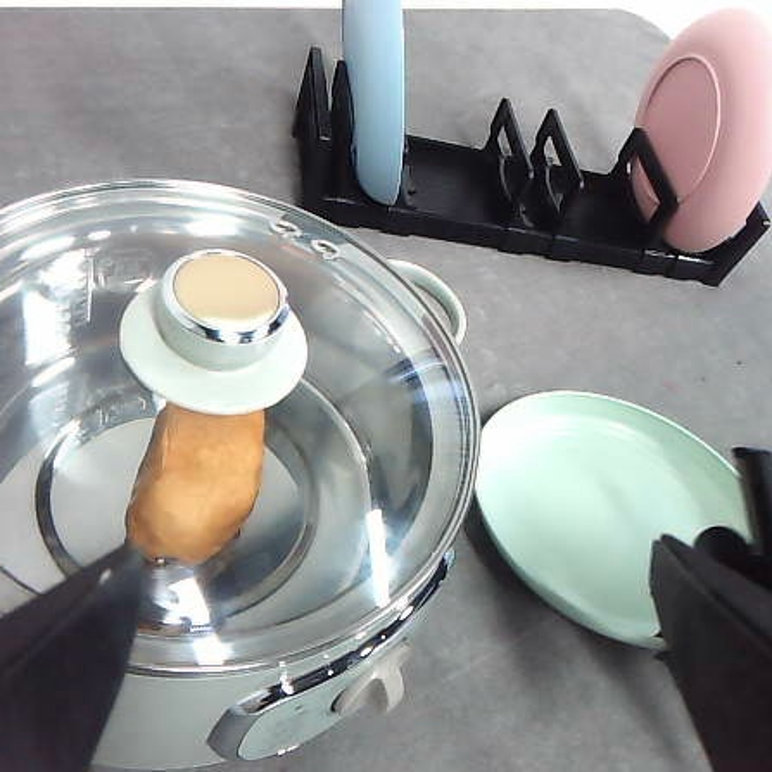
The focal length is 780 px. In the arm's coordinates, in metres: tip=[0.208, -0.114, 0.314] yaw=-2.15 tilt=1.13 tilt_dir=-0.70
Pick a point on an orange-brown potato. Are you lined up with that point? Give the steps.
Orange-brown potato: at (197, 484)
Where the gripper would land, going straight down: below the image
Gap right in the image ~ -0.042 m
Gap up in the image ~ 0.137 m
Image right, in the arm's axes = (cos(yaw), sin(yaw)) = (cos(-2.15), sin(-2.15)) = (-0.547, -0.837)
Image up, in the arm's axes = (-sin(yaw), cos(yaw)) = (0.837, -0.547)
Move = gap right * image right + gap up * image up = -0.042 * (-0.547, -0.837) + 0.137 * (0.837, -0.547) = (0.138, -0.040) m
Target = tip + move = (0.208, -0.114) + (0.138, -0.040) = (0.346, -0.154) m
Length of the move = sqrt(0.138**2 + (-0.040)**2) = 0.144 m
Lined up (within 0.02 m)? 0.144 >= 0.02, so no
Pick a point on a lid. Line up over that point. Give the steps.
Lid: at (4, 442)
Where the gripper would land, going straight down: below the image
Gap right in the image ~ -0.136 m
Gap up in the image ~ 0.173 m
Image right, in the arm's axes = (cos(yaw), sin(yaw)) = (cos(-2.15), sin(-2.15)) = (-0.547, -0.837)
Image up, in the arm's axes = (-sin(yaw), cos(yaw)) = (0.837, -0.547)
Move = gap right * image right + gap up * image up = -0.136 * (-0.547, -0.837) + 0.173 * (0.837, -0.547) = (0.219, 0.019) m
Target = tip + move = (0.208, -0.114) + (0.219, 0.019) = (0.427, -0.095) m
Length of the move = sqrt(0.219**2 + 0.019**2) = 0.220 m
Already lined up (within 0.02 m)? 0.220 >= 0.02, so no
